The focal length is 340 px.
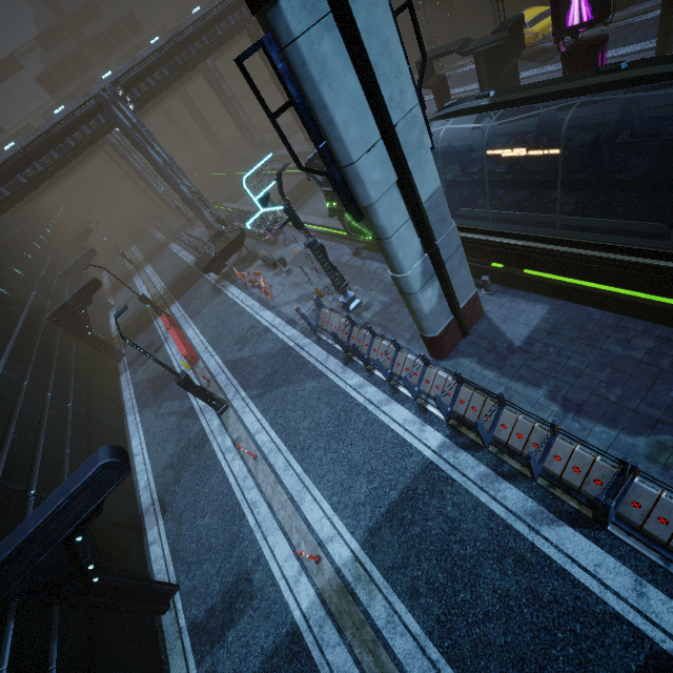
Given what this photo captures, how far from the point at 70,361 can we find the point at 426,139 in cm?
2096

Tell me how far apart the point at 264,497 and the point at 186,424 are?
638 cm

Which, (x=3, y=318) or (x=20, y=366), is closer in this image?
(x=20, y=366)

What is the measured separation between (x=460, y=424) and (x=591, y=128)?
27.2 ft

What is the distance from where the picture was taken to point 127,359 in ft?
75.7

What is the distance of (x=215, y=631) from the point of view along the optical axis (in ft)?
29.1

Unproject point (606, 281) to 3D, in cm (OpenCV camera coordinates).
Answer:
(694, -142, 866)

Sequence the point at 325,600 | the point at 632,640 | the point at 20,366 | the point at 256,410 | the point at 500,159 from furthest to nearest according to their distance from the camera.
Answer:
1. the point at 20,366
2. the point at 256,410
3. the point at 500,159
4. the point at 325,600
5. the point at 632,640

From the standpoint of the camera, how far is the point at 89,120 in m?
23.8

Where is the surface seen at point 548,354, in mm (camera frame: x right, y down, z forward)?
(5731, 498, 9102)

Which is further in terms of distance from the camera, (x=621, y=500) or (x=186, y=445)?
(x=186, y=445)

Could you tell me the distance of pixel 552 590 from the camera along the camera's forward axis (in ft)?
20.7

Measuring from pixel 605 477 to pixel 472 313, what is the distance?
5317 mm

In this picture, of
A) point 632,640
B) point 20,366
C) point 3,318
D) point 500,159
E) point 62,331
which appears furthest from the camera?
point 62,331

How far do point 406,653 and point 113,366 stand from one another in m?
23.5

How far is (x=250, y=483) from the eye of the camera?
11344 mm

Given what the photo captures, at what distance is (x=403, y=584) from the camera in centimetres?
750

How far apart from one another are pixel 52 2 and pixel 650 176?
77.0 meters

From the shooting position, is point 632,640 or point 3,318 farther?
point 3,318

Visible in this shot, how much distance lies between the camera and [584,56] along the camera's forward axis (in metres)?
14.4

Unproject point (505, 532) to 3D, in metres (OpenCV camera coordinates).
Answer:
(3.60, 4.19, 7.18)

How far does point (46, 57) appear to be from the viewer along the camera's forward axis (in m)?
47.7

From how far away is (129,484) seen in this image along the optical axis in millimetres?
14008
